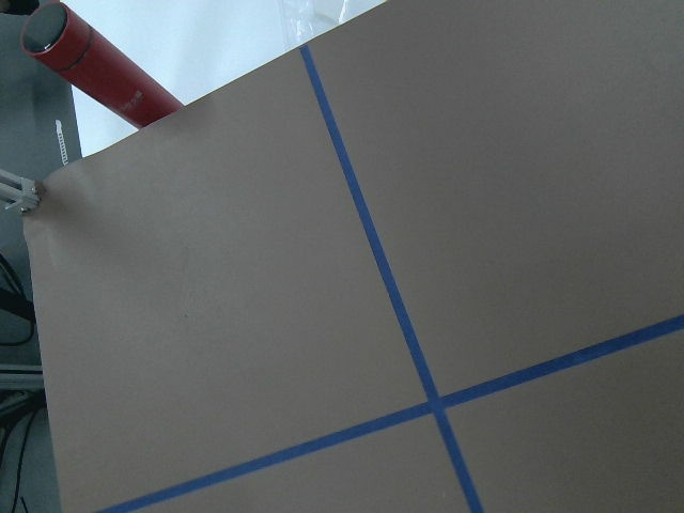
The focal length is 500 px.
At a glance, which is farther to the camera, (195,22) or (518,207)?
(195,22)

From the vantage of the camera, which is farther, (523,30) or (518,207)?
(523,30)

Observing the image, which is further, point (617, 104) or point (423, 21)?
point (423, 21)

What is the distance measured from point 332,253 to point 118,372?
0.250m

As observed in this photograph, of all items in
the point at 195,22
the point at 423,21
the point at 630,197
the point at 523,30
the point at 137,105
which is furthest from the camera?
the point at 195,22

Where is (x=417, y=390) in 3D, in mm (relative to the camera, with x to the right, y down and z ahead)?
(62, 109, 414)

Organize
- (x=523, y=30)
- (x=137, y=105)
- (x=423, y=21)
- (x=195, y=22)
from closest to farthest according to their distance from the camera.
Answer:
(x=523, y=30), (x=423, y=21), (x=137, y=105), (x=195, y=22)

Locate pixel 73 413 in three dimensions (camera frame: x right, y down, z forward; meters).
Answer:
(-0.274, 0.156, 0.505)

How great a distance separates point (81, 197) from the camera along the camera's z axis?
563 millimetres

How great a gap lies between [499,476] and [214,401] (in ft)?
0.841

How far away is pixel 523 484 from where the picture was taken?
37.7 centimetres

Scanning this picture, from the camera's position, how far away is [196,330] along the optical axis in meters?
0.485

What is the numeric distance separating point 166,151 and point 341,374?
311 millimetres

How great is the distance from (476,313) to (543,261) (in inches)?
2.73

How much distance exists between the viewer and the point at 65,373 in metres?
0.518

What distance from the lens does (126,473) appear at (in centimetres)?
47.3

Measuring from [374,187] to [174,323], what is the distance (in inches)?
9.36

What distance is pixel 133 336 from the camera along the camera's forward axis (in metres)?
0.504

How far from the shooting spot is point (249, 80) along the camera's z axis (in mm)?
532

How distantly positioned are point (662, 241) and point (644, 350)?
8.6 centimetres

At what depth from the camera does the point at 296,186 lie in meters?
0.488

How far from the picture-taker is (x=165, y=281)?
1.665 feet

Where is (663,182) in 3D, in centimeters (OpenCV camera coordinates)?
(25.5, -6.1, 39.4)
